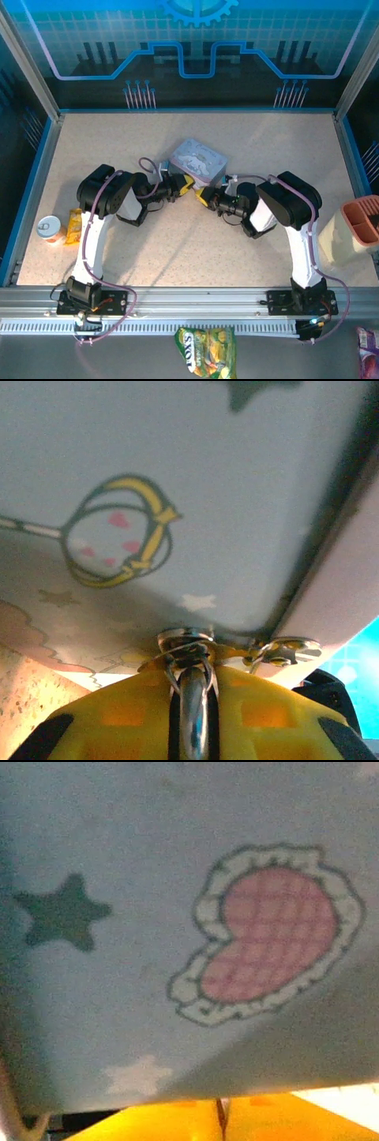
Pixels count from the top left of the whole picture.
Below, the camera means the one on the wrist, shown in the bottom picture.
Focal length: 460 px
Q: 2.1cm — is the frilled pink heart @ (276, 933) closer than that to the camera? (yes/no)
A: No
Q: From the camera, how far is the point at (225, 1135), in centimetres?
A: About 7.0cm
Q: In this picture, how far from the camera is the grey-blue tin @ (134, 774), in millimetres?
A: About 37mm
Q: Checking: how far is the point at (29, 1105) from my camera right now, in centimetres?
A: About 5.9cm
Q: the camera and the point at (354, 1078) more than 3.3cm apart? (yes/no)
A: Yes
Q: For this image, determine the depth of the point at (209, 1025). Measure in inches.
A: About 2.1in
